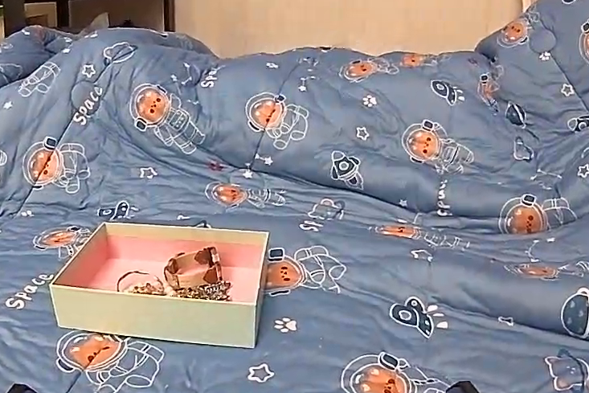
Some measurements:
Input: Suppose a robot drags the pink-lined box near x=126, y=252 a little to the left. Relative to the image, is that away from the centre or toward the centre?
Output: Away from the centre.
Input: If the photo were mistakenly rotated 180 degrees and then flipped top-to-bottom, which side of centre would the pink-lined box near x=126, y=252 be on, right or left?
Output: Right.
